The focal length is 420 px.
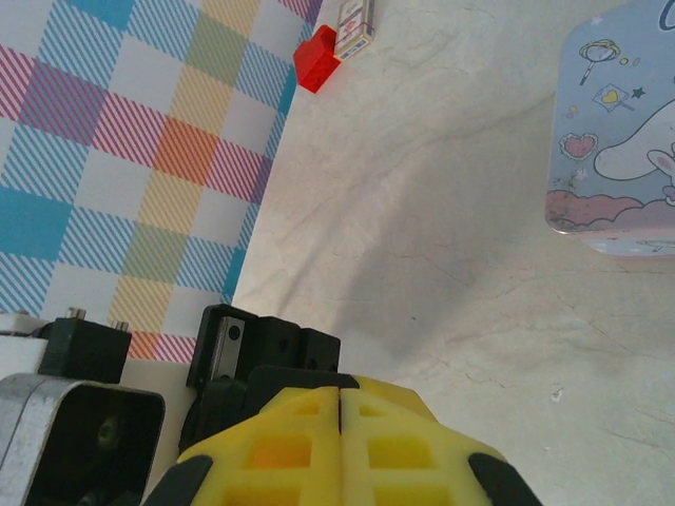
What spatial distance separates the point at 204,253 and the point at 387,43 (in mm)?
441

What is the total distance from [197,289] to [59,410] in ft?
2.12

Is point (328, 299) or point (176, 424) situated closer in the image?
point (176, 424)

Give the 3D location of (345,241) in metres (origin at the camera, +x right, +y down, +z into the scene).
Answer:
(0.015, -0.015, 0.487)

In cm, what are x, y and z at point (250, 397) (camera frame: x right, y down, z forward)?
(-2.8, 4.9, 14.1)

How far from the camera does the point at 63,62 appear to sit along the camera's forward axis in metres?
0.56

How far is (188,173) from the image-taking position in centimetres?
67.9

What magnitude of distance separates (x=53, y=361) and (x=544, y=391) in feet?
0.94

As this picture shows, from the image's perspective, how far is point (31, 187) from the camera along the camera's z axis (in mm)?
562

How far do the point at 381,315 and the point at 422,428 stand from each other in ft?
1.14

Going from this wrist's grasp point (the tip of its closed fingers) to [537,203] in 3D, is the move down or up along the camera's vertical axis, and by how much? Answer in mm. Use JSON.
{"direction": "up", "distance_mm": 74}

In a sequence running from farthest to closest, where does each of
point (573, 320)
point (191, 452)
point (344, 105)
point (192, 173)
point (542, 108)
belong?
point (192, 173) → point (344, 105) → point (542, 108) → point (573, 320) → point (191, 452)

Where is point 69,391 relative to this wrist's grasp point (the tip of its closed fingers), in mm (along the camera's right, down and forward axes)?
(-67, -1, 9)

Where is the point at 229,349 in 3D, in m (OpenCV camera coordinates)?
(-0.043, 0.039, 0.172)

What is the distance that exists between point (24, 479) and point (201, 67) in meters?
0.69

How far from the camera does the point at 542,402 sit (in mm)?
280

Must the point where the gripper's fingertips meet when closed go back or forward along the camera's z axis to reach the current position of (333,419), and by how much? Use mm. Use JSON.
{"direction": "back", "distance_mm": 18}

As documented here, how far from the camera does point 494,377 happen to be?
31.1 centimetres

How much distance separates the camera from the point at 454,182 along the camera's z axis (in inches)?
15.07

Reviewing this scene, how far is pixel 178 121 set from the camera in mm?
657

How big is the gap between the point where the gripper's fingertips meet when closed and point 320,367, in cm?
10.3

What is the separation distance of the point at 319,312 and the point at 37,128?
45.6 cm

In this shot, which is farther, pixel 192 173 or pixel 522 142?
pixel 192 173

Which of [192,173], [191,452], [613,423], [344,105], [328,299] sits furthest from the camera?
[192,173]

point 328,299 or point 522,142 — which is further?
point 328,299

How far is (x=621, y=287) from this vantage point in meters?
0.26

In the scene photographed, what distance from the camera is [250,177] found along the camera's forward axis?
74.3 centimetres
